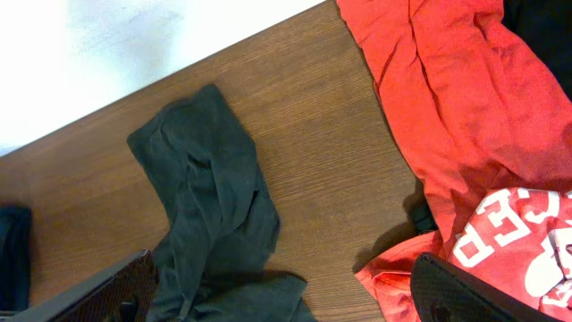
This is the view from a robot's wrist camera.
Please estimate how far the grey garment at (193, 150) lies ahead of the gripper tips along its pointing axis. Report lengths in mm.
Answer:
307 millimeters
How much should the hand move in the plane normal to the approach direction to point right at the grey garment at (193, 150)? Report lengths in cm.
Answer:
13.0 centimeters to the left, 8.7 centimeters down
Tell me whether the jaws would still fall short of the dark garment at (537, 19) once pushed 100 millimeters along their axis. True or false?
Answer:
true
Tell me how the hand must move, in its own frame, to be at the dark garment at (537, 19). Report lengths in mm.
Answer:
261 millimeters to the right, 80 millimeters up, 262 millimeters forward
